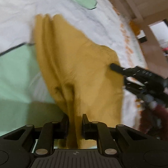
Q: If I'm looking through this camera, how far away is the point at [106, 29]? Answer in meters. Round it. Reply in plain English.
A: The camera sees the point at [106, 29] at a depth of 0.43 meters.
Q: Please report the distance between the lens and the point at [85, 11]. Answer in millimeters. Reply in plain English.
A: The point at [85, 11] lies at roughly 356 millimeters from the camera.
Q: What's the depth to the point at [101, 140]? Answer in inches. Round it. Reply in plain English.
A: The z-distance from the camera to the point at [101, 140] is 3 inches.
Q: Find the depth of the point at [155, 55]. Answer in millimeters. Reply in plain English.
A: The distance between the lens and the point at [155, 55] is 975 millimeters.
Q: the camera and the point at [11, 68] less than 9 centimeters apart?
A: No
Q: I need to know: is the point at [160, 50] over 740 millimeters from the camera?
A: Yes
